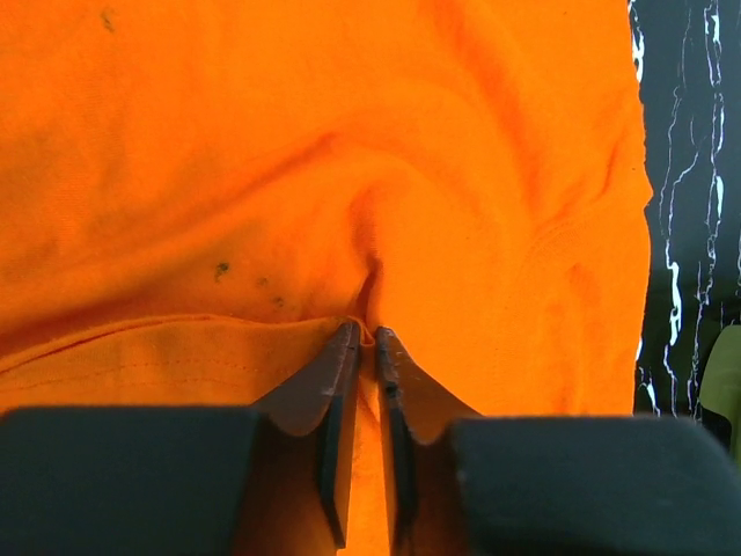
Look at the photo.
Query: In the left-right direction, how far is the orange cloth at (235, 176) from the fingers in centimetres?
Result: 3.8 to the left
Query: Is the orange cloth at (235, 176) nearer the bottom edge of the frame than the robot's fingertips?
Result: no
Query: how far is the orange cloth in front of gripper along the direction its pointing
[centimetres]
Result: 2.5
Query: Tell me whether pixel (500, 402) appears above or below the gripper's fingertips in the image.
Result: below
